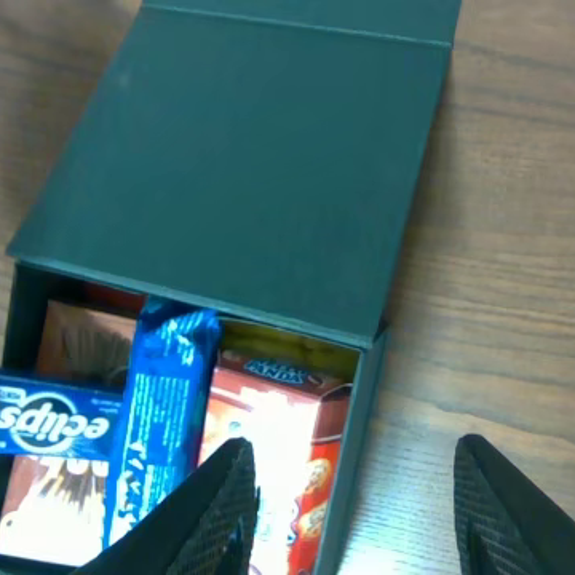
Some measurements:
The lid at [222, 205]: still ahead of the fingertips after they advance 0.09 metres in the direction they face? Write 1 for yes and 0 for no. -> 1
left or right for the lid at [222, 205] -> left
